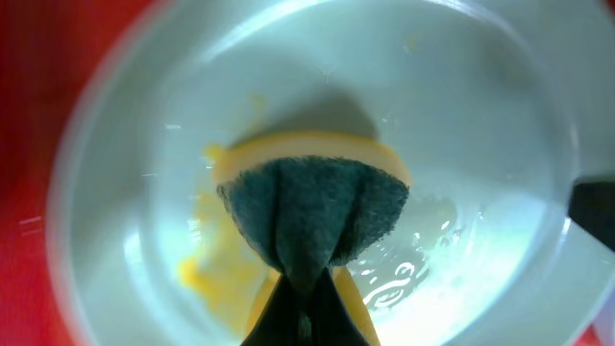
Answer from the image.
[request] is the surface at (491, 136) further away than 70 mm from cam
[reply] yes
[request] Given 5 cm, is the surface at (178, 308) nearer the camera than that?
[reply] no
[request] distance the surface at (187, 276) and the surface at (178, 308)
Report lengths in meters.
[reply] ~0.014 m
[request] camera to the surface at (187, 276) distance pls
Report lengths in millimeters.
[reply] ~109 mm
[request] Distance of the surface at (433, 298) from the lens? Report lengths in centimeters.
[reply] ~12.9 cm
